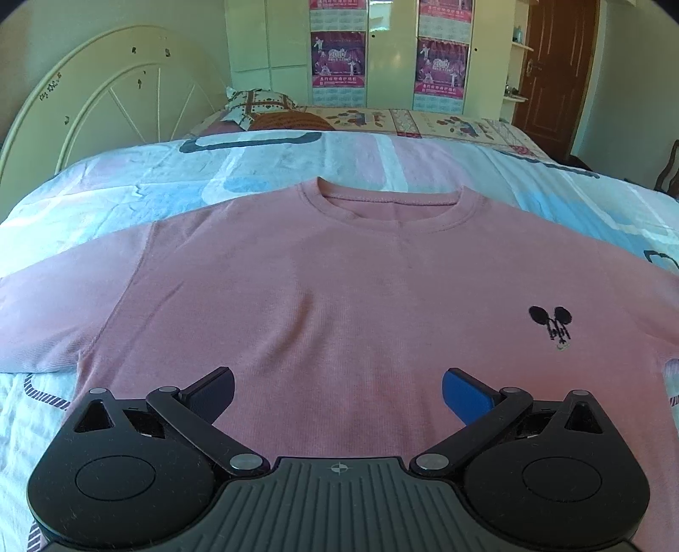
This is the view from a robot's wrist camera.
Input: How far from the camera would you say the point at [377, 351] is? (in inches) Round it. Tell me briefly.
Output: In camera coordinates, the point at [377, 351] has a depth of 8 inches.
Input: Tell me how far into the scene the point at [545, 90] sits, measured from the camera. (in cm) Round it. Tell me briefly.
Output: The point at [545, 90] appears at a camera distance of 207 centimeters.
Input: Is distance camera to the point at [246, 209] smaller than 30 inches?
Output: yep
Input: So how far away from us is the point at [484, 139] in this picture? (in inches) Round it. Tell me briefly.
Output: The z-distance from the camera to the point at [484, 139] is 52 inches.
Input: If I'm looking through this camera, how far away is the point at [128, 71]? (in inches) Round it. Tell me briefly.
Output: The estimated depth of the point at [128, 71] from the camera is 30 inches.
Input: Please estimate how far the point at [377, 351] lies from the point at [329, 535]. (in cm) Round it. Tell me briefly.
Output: The real-world distance between the point at [377, 351] and the point at [329, 535] is approximately 16 centimeters.
